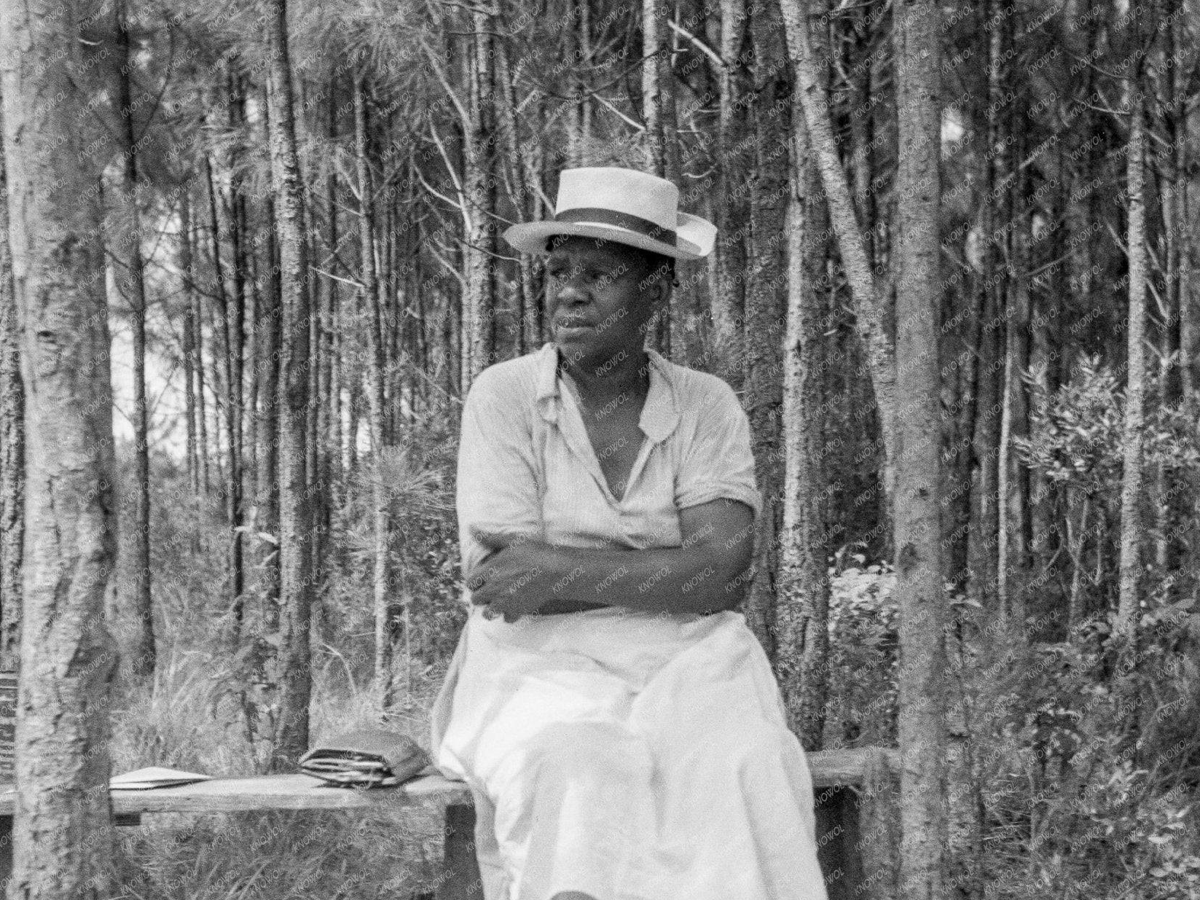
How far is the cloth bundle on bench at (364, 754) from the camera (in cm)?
316.2
